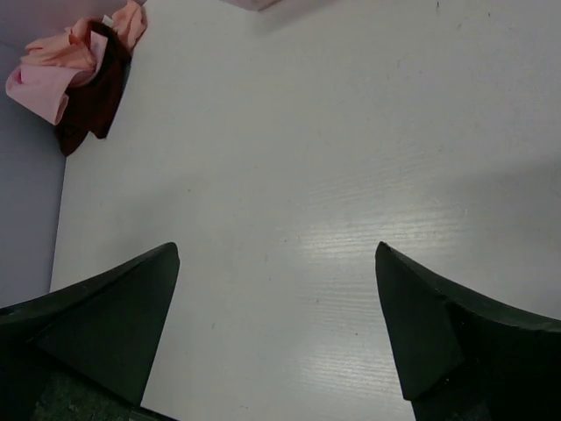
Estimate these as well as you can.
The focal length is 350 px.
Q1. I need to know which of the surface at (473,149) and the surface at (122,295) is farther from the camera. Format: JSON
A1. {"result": "surface at (473,149)"}

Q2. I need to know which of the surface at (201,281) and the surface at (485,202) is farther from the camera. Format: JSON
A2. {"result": "surface at (201,281)"}

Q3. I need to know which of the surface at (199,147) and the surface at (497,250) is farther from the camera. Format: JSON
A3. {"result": "surface at (199,147)"}

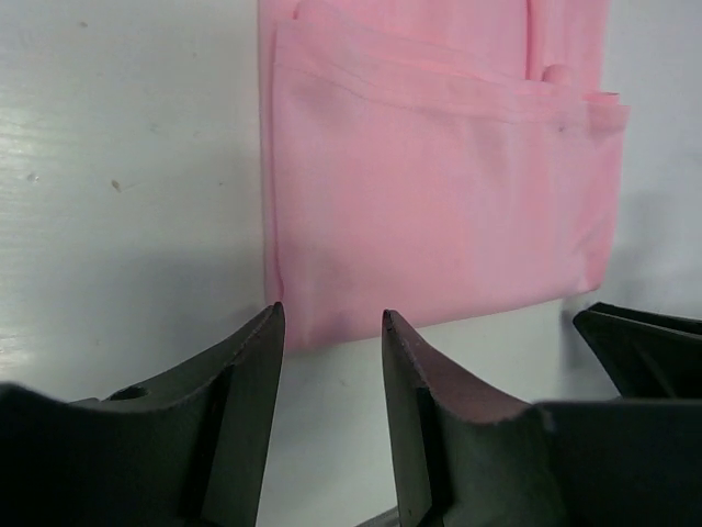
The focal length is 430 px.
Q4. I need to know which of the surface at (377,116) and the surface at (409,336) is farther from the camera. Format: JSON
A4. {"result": "surface at (377,116)"}

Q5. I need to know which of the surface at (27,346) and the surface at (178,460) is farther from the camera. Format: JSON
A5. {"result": "surface at (27,346)"}

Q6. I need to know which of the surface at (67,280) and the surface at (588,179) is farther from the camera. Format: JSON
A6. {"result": "surface at (588,179)"}

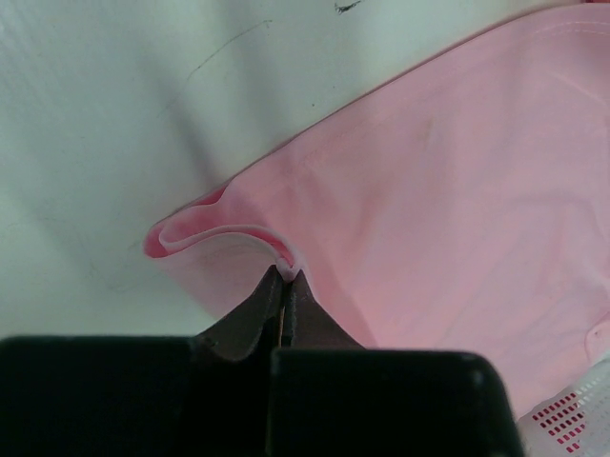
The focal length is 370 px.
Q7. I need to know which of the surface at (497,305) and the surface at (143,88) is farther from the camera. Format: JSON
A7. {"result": "surface at (497,305)"}

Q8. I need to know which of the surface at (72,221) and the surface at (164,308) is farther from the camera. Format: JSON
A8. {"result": "surface at (164,308)"}

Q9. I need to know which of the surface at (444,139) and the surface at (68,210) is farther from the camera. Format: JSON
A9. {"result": "surface at (444,139)"}

